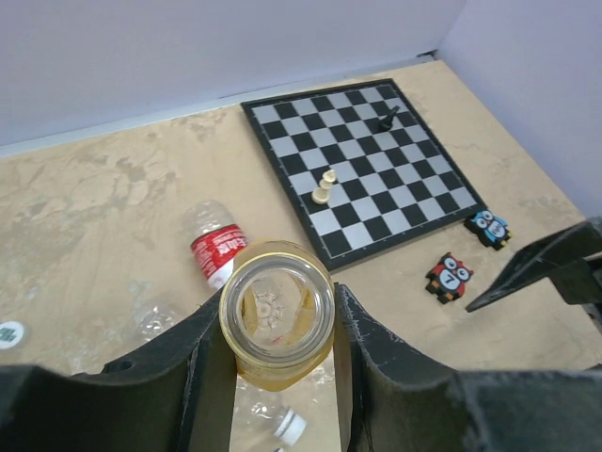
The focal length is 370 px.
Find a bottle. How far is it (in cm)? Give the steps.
Position in the image: (216, 237)
Opposite edges: (194, 254), (240, 229)
Size in the image = √((240 − 194)² + (254 − 229)²) = 52 px
Actual size ≈ 6.2 cm
Distance = focal length × actual size / size in the image = 370 × 6.2 / 52 = 44.1 cm
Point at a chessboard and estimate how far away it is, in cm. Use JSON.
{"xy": [400, 188], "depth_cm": 58.6}
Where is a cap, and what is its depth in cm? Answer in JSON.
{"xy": [289, 432], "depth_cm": 36.8}
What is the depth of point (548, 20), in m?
0.65
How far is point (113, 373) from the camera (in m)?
0.06
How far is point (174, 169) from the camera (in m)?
0.53
